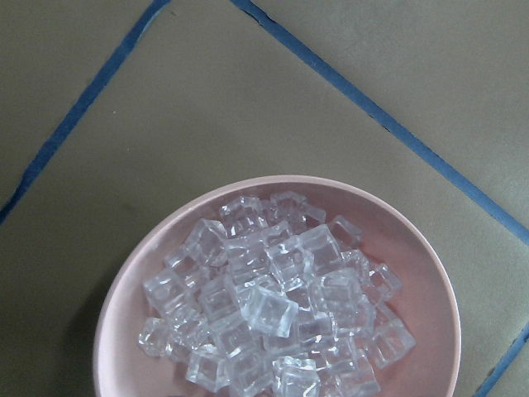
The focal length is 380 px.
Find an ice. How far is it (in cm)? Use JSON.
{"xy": [269, 312], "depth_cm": 21.2}
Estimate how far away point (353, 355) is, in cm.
25.2
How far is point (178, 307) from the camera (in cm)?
24.5
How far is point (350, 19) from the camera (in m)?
0.293
